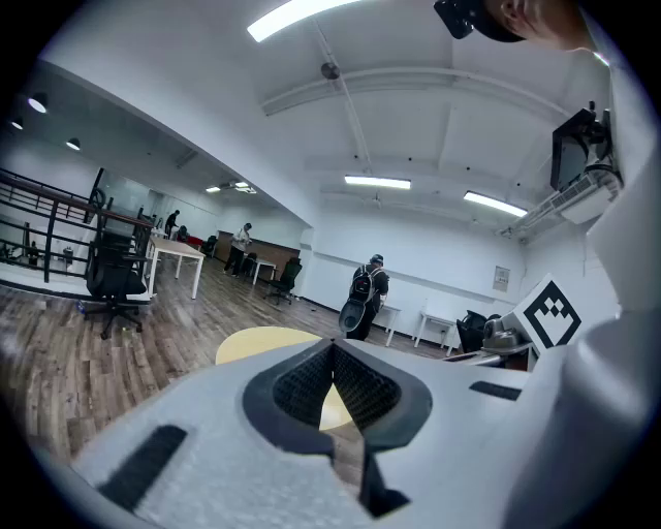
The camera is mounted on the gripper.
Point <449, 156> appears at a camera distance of 204.2 cm.
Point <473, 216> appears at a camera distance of 291.8 cm.
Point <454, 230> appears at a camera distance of 327.2 cm.
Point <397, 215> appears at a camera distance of 386.3 cm.
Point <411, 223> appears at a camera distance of 370.5 cm.
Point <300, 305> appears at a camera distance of 392.9 cm.
